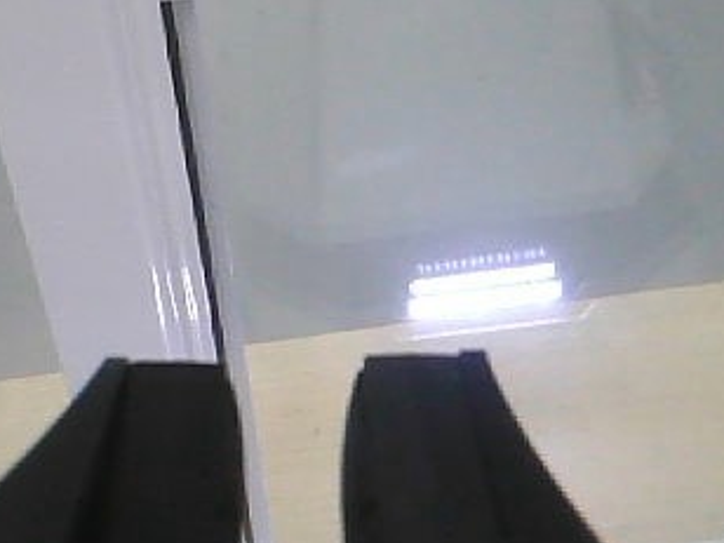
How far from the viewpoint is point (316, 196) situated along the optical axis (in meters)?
0.566

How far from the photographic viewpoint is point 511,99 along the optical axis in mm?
539

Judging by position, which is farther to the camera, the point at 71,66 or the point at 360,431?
the point at 71,66

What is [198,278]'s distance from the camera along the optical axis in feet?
1.839

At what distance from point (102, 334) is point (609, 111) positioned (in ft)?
0.884

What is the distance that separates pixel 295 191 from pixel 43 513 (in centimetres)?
47.8

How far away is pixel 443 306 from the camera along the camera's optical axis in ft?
2.105

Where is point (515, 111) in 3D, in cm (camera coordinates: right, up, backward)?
(7.2, 7.5, -54.5)

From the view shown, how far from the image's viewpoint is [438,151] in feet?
1.828

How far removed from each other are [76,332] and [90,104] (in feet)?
0.465

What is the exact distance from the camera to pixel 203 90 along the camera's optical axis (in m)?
0.506

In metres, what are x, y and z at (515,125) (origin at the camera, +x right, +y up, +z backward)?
(0.073, 0.069, -0.552)

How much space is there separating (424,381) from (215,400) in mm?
19

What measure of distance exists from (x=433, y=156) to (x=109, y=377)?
458 millimetres

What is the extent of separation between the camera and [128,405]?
0.341ft

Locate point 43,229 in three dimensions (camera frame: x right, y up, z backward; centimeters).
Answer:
(-14.5, 1.9, -52.5)

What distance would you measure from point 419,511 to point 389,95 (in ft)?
1.469

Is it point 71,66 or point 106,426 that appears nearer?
point 106,426

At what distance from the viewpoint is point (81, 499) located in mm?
89

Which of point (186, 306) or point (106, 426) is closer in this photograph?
point (106, 426)

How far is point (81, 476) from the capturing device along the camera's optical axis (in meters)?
0.092
